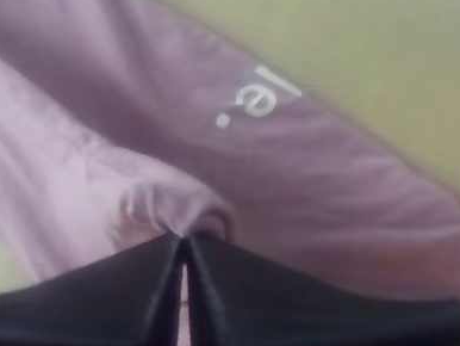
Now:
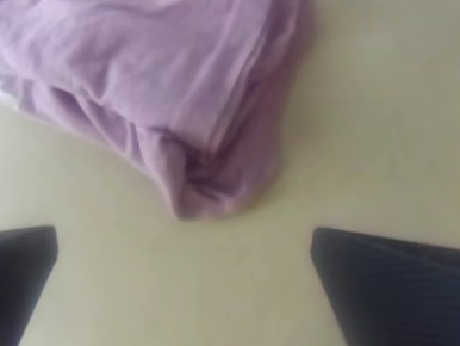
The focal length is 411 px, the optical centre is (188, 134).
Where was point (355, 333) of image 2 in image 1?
on the gripper
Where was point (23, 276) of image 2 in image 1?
on the gripper
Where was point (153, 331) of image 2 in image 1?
out of view
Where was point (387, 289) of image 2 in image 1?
on the gripper
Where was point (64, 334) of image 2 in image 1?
out of view
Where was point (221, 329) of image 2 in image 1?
out of view
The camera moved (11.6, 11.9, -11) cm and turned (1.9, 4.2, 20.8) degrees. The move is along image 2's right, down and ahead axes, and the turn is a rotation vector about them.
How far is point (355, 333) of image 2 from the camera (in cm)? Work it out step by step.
In image 1: it moves with the camera, so can't triangulate
Depth ≈ 8.1 cm
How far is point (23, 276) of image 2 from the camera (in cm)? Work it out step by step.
In image 1: it moves with the camera, so can't triangulate
Depth ≈ 8.6 cm
